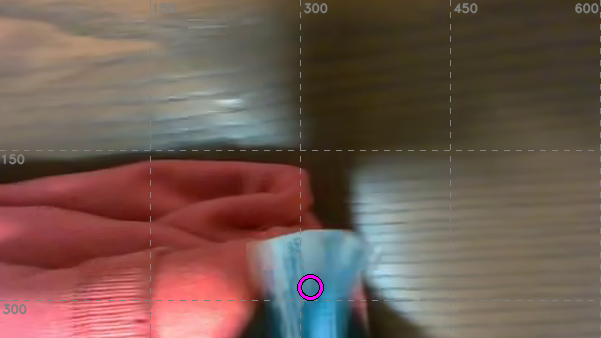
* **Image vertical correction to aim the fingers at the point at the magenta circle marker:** up
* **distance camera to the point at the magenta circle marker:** 8.5cm
